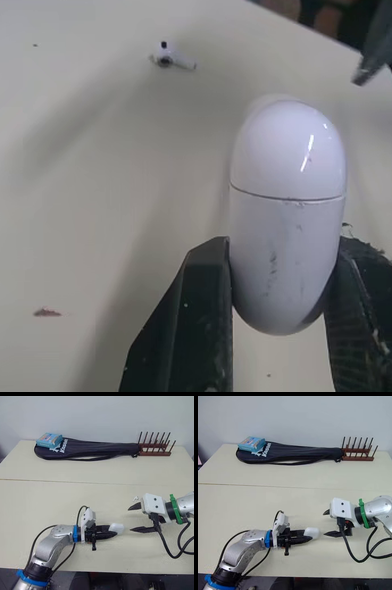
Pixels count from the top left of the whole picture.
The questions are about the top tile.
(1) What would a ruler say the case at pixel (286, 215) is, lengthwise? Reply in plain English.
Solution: The object referred to as the case at pixel (286, 215) is roughly 0.042 m long.
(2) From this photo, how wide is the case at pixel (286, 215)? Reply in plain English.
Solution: The case at pixel (286, 215) is approximately 0.020 m in width.
